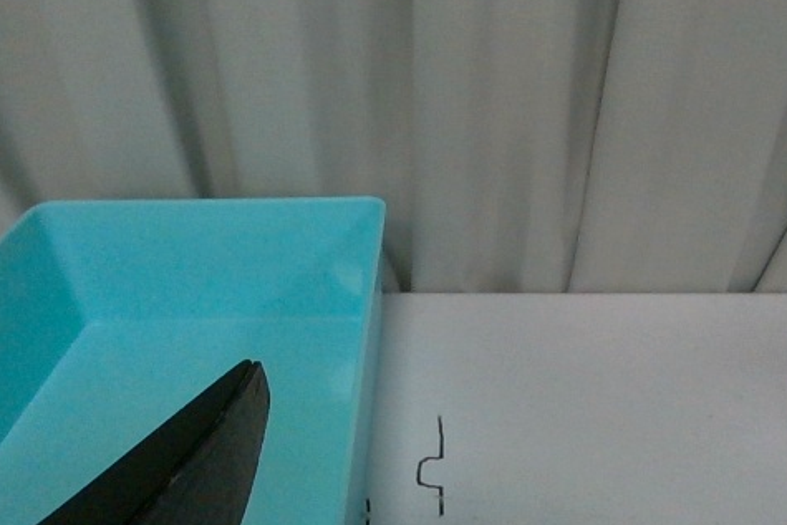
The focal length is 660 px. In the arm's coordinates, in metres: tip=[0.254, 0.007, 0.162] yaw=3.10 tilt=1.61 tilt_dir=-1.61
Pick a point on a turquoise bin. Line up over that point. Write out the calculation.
Turquoise bin: at (216, 209)
Where the gripper would land: below the image
Gap right in the image ≈ -0.174 m
Gap up in the image ≈ 0.324 m
Image right, in the arm's axes = (cos(yaw), sin(yaw)) = (cos(3.10), sin(3.10)) = (-0.999, 0.042)
Image up, in the arm's axes = (-sin(yaw), cos(yaw)) = (-0.042, -0.999)
Move = gap right · image right + gap up · image up = -0.174 · (-0.999, 0.042) + 0.324 · (-0.042, -0.999) = (0.160, -0.331) m
New position = tip + move = (0.254, 0.007) + (0.160, -0.331) = (0.414, -0.324) m
Distance to move = √(0.160² + (-0.331)²) = 0.368 m
Lined up before the move (within 0.02 m)? 0.368 ≥ 0.02, so no
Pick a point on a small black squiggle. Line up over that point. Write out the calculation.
Small black squiggle: at (441, 441)
Where the gripper would land: below the image
Gap right in the image ≈ -0.016 m
Gap up in the image ≈ 0.221 m
Image right, in the arm's axes = (cos(yaw), sin(yaw)) = (cos(3.10), sin(3.10)) = (-0.999, 0.042)
Image up, in the arm's axes = (-sin(yaw), cos(yaw)) = (-0.042, -0.999)
Move = gap right · image right + gap up · image up = -0.016 · (-0.999, 0.042) + 0.221 · (-0.042, -0.999) = (0.007, -0.221) m
New position = tip + move = (0.254, 0.007) + (0.007, -0.221) = (0.261, -0.214) m
Distance to move = √(0.007² + (-0.221)²) = 0.221 m
Lined up before the move (within 0.02 m)? 0.221 ≥ 0.02, so no
